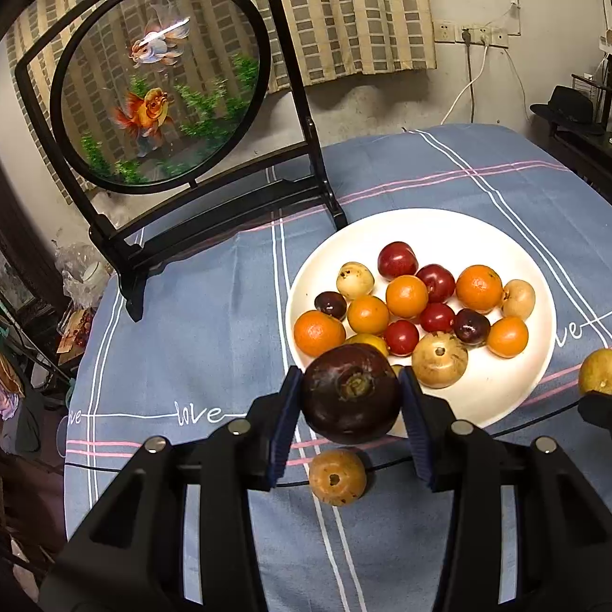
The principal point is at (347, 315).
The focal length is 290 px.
Input: Report x, y, z in mm for the round goldfish screen, relative to the camera, with axes x forward, y left, z up.
Output: (222, 223, 243)
